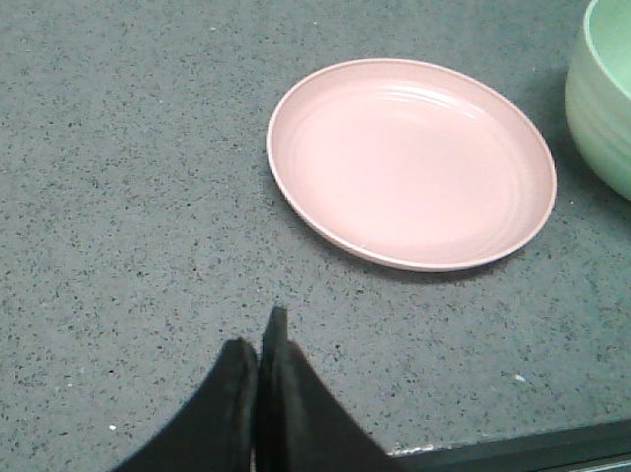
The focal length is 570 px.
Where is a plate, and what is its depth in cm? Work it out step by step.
Position in the image: (411, 164)
Edge pixels: (269, 129), (553, 200)
Size in the image = √((553 − 269)² + (200 − 129)²) = 293 px
Real size ≈ 19.3 cm
Depth = focal length × real size ÷ size in the image = 570 × 19.3 ÷ 293 = 37.5 cm
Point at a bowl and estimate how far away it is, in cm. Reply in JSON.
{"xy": [602, 75], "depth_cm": 34.3}
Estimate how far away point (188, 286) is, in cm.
34.8
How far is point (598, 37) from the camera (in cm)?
41.6
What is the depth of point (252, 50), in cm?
49.0
